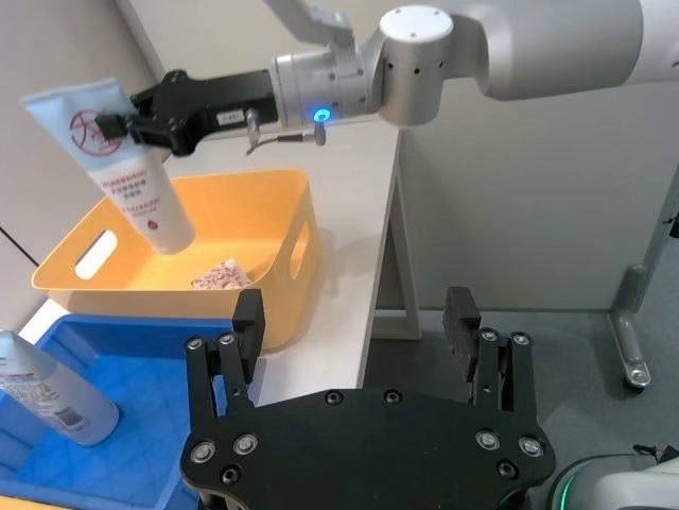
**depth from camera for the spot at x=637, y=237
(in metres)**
approx. 0.887 m

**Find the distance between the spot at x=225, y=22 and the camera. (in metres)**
approx. 0.728 m

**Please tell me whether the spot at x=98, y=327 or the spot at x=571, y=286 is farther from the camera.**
the spot at x=571, y=286

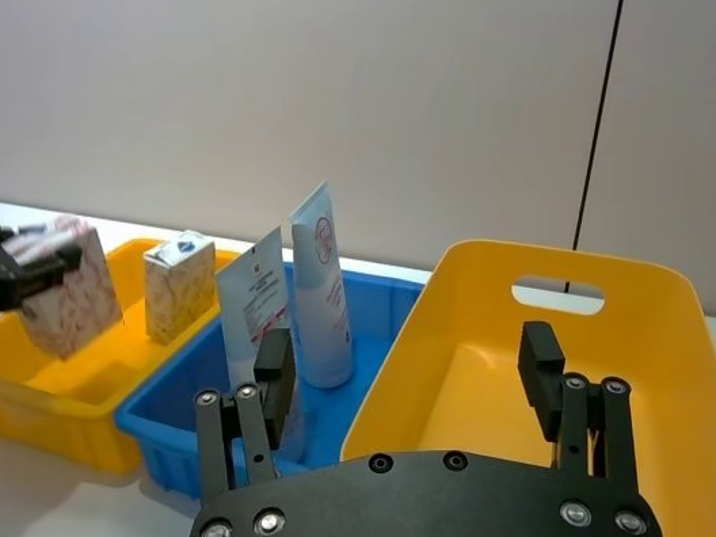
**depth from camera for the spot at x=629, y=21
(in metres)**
approx. 0.427 m

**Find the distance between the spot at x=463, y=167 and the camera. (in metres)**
approx. 0.546 m

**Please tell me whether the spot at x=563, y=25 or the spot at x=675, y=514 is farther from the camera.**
the spot at x=563, y=25

